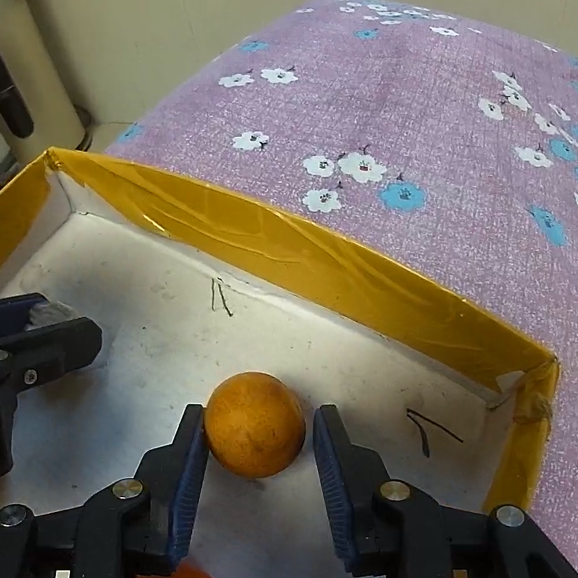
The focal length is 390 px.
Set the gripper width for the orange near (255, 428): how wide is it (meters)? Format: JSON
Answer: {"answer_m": 0.028}
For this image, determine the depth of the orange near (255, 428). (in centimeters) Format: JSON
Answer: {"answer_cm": 10.1}
